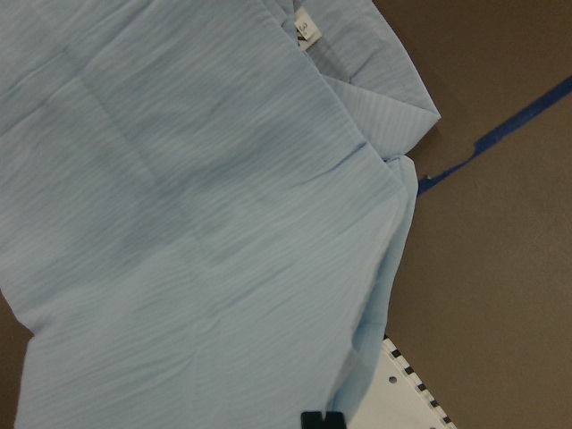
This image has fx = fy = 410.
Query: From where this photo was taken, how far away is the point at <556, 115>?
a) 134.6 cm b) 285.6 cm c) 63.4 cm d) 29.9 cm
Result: d)
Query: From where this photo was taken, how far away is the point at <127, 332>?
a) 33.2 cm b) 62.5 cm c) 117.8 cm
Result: a)
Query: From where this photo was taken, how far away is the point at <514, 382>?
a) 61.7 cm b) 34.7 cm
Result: b)
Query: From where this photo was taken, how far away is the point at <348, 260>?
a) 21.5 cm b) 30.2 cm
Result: b)
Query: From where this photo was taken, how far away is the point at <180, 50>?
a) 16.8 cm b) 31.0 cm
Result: b)
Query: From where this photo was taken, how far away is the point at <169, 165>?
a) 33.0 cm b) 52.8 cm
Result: a)
